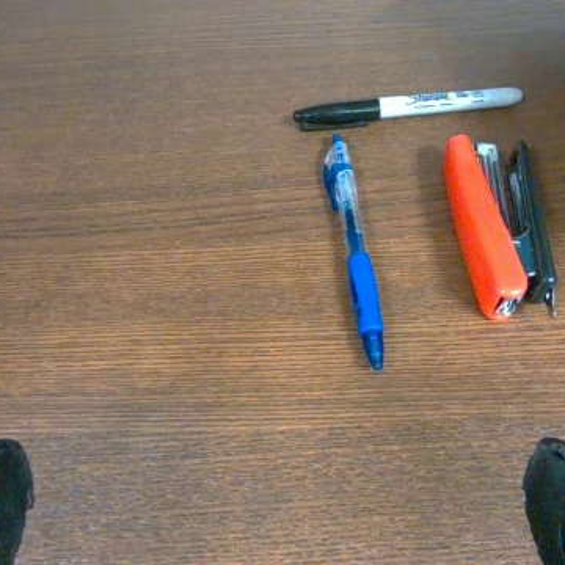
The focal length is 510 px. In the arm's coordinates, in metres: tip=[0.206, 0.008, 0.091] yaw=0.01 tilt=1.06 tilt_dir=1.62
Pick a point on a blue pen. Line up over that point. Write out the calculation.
Blue pen: at (339, 174)
Where the gripper would land: (298, 545)
Offset right in the image ≈ 0.023 m
Offset up in the image ≈ 0.176 m
Image right, in the arm's axes = (cos(yaw), sin(yaw)) = (cos(0.01), sin(0.01)) = (1.000, 0.010)
Image up, in the arm's axes = (-sin(yaw), cos(yaw)) = (-0.010, 1.000)
Move = offset right × image right + offset up × image up = 0.023 × (1.000, 0.010) + 0.176 × (-0.010, 1.000) = (0.021, 0.176) m
New position = tip + move = (0.206, 0.008) + (0.021, 0.176) = (0.227, 0.184) m
Length of the move = √(0.021² + 0.176²) = 0.177 m
Lined up to begin with (within 0.02 m)? 0.177 ≥ 0.02, so no
